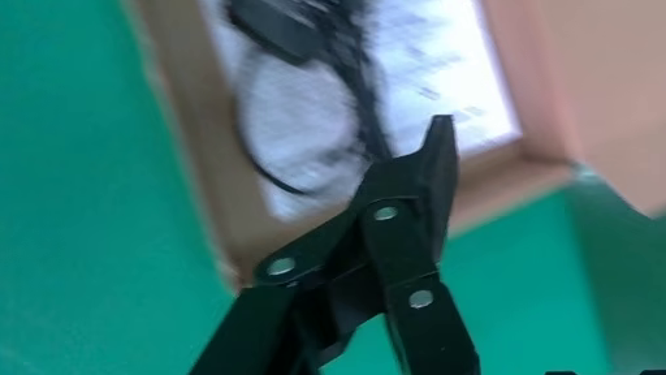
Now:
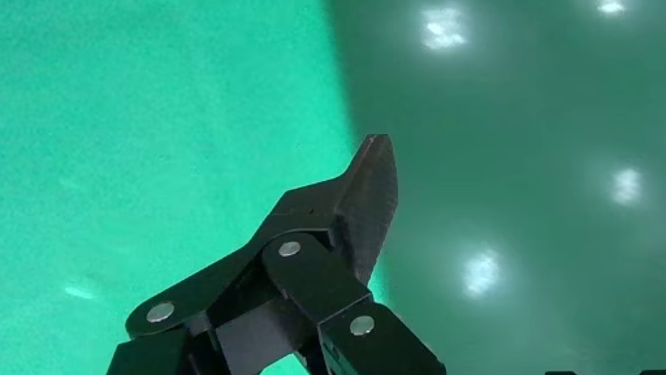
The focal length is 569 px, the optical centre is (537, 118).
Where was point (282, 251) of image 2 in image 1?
on the gripper
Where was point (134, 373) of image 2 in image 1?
on the gripper
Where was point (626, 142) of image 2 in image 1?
out of view
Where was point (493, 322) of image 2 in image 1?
out of view
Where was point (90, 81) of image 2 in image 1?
out of view
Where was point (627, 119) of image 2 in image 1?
out of view
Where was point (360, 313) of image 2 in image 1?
on the gripper
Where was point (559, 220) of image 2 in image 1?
out of view
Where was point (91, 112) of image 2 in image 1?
out of view
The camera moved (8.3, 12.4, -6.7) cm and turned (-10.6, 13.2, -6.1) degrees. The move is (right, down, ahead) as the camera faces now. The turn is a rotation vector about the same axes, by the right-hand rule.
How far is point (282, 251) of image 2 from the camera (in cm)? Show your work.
Match in image 1: it moves with the camera, so can't triangulate
Depth ≈ 9.9 cm
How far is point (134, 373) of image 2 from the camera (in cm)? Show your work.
Match in image 1: it moves with the camera, so can't triangulate
Depth ≈ 7.7 cm
